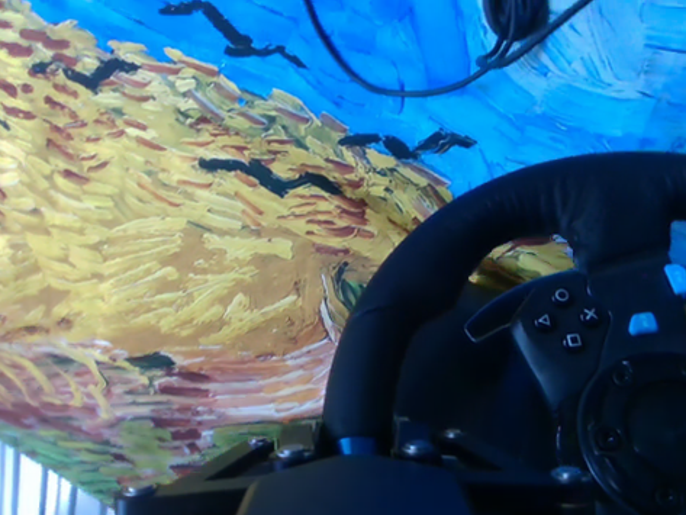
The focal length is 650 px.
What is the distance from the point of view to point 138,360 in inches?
23.14

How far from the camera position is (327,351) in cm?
50.0

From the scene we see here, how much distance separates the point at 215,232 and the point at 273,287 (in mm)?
63

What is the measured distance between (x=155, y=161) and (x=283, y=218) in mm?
117

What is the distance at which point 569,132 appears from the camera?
1.223 ft

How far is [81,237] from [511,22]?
39.9 centimetres

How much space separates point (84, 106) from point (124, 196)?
7.5cm

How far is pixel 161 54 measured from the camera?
479 millimetres

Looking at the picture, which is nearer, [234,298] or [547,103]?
[547,103]

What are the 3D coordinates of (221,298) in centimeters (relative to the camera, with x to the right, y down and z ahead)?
(-9.7, 3.2, 52.9)

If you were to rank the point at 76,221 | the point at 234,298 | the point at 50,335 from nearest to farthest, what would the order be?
the point at 234,298, the point at 76,221, the point at 50,335

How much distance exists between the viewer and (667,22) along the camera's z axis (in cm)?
33.5

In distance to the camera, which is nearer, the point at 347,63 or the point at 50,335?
the point at 347,63

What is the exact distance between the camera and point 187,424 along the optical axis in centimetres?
58.5

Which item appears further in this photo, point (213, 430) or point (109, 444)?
point (109, 444)

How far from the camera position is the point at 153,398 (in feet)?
1.947

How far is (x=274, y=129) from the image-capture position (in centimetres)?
45.7

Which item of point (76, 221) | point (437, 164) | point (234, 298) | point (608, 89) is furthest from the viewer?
point (76, 221)

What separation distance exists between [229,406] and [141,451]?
12.3 cm

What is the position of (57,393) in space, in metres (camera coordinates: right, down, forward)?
(-0.274, 0.131, 0.645)

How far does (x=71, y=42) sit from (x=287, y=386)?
1.031 feet

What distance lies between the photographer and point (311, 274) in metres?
0.485

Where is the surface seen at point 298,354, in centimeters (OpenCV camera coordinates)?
(-3.5, 7.6, 51.3)
